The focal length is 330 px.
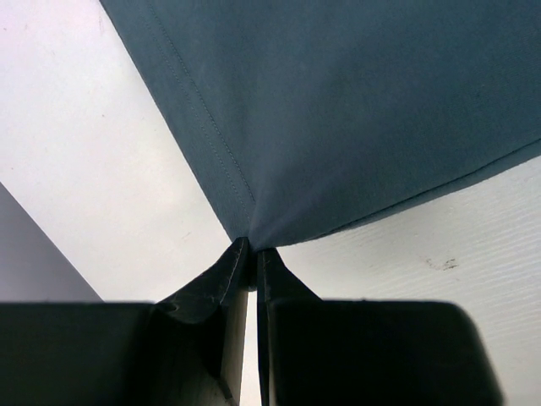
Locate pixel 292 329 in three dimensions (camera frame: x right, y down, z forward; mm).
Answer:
(2, 12, 33)

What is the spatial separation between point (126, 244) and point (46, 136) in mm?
102

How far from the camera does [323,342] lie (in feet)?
0.104

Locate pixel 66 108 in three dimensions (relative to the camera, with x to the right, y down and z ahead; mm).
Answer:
(-145, -72, 235)

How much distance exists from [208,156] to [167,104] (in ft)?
0.136

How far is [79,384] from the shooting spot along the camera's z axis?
0.030m

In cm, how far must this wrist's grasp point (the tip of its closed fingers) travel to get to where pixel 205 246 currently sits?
10.6

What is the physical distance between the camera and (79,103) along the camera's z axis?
0.756 ft

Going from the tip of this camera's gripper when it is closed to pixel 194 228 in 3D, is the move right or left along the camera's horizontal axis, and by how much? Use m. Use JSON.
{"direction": "left", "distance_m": 0.047}

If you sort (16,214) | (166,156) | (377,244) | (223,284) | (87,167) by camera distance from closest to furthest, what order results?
(223,284)
(377,244)
(166,156)
(87,167)
(16,214)

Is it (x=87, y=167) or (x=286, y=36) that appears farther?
(x=87, y=167)

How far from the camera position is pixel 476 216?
179 mm

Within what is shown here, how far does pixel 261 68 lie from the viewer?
18.0 centimetres

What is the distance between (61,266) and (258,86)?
270mm

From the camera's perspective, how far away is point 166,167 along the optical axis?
0.229m

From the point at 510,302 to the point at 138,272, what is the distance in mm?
269

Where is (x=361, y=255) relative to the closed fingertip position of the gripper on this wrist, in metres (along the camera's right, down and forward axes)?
(0.066, 0.013, 0.061)

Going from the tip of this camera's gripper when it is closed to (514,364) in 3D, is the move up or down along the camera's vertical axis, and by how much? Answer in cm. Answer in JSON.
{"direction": "down", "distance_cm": 8.2}

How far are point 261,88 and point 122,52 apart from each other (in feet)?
0.312

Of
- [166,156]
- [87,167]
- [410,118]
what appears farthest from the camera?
[87,167]

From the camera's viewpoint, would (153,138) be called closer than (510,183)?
No

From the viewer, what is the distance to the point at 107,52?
207mm

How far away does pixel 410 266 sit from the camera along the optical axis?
0.664 ft

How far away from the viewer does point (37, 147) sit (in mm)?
260

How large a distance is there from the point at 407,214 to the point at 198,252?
5.89 inches

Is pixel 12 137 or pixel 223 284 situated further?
pixel 12 137

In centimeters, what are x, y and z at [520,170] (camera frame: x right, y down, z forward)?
(12.7, -1.9, 16.3)
